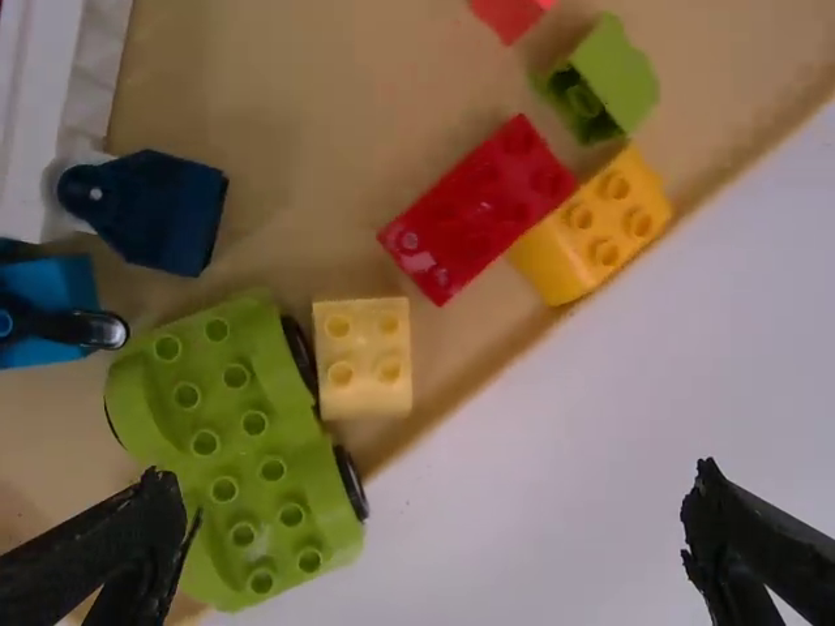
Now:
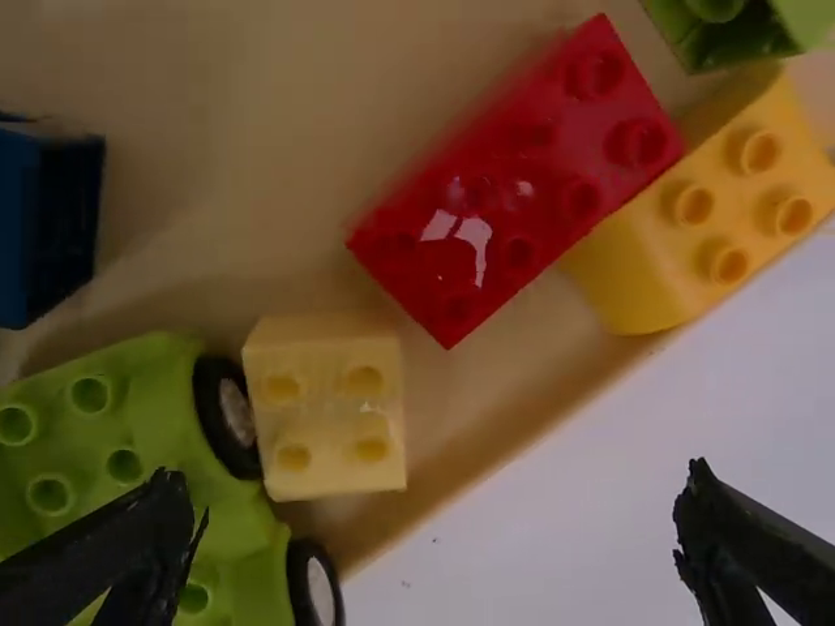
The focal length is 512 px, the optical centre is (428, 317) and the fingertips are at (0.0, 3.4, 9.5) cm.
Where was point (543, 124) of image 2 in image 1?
[493, 170]
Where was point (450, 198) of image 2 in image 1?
[441, 212]
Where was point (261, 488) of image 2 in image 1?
[316, 402]
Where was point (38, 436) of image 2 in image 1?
[182, 356]
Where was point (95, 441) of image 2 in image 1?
[217, 360]
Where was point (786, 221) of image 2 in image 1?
[637, 229]
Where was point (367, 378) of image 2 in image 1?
[388, 325]
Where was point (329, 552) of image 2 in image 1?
[355, 466]
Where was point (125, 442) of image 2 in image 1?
[236, 361]
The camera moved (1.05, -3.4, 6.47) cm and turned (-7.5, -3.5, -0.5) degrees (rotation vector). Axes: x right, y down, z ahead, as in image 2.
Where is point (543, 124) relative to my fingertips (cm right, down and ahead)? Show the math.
Match in image 1: (493, 170)
Lens distortion: small
With the camera's turn undone = (493, 170) rotated by (7.5, 3.5, 0.5) degrees = (531, 93)
Shift in y = 93 - 124 = -31 px
Pixels from centre = 93 - 317 = -224 px
Depth = (focal length * move down - pixels from centre * move ahead) / shift = (512 * (-3.4) - (-224) * 6.47) / (-31) = (-1740.8 - (-1449.28)) / (-31) = -291.52 / (-31) = 9.4 cm
Right of the camera = (x - centre x) * depth / focal length = (543 - 428) * 9.4 / 512 = 2.1 cm
Down from the camera = (y - centre y) * depth / focal length = (124 - 317) * 9.4 / 512 = -3.5 cm
Offset = (right, down, depth) - fingertips = (2.1, -3.5, 9.4) - (0.0, 3.4, 9.5) = (2.1, -6.9, -0.1) cm
Between the fingers? no
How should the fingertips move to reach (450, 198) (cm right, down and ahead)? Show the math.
Match in image 1: (441, 212)
Lens distortion: small
With the camera's turn undone = (441, 212) rotated by (7.5, 3.5, 0.5) degrees = (475, 140)
Shift in y = 140 - 198 = -58 px
Pixels from centre = 140 - 317 = -177 px
Depth = (focal length * move down - pixels from centre * move ahead) / shift = (512 * (-3.4) - (-177) * 6.47) / (-58) = (-1740.8 - (-1145.19)) / (-58) = -595.61 / (-58) = 10.3 cm
Right of the camera = (x - centre x) * depth / focal length = (450 - 428) * 10.3 / 512 = 0.4 cm
Down from the camera = (y - centre y) * depth / focal length = (198 - 317) * 10.3 / 512 = -2.4 cm
Offset = (right, down, depth) - fingertips = (0.4, -2.4, 10.3) - (0.0, 3.4, 9.5) = (0.4, -5.8, 0.8) cm
Between the fingers? no
